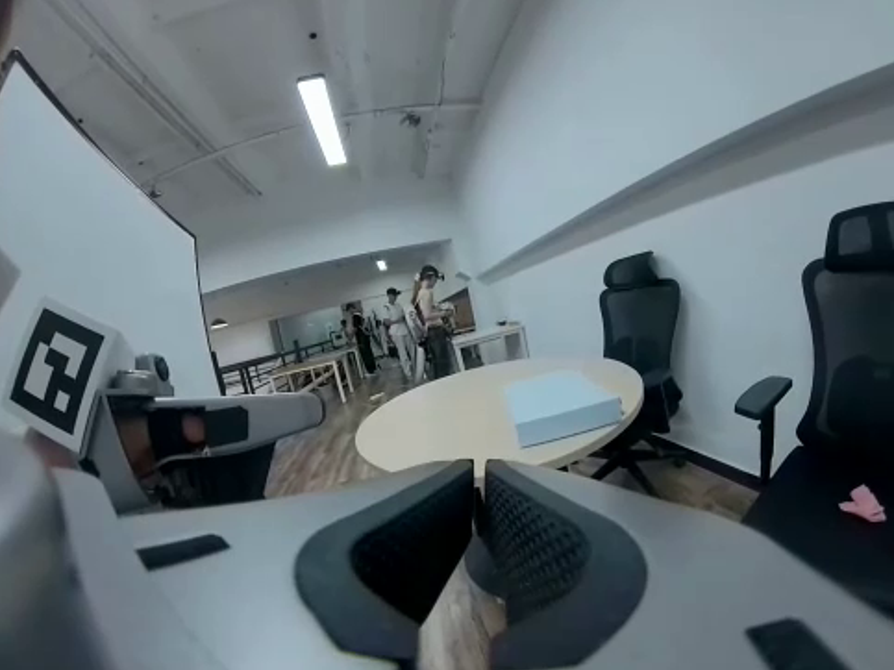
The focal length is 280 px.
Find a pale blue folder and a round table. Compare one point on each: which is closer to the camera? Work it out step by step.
Pale blue folder: pixel (559, 406), depth ≈ 61.4 cm
Round table: pixel (434, 424), depth ≈ 81.3 cm
Compare the depths: 61.4 < 81.3
Closer to the camera: pale blue folder
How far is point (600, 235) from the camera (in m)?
1.599
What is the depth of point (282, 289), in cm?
436.5
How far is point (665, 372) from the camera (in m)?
1.000
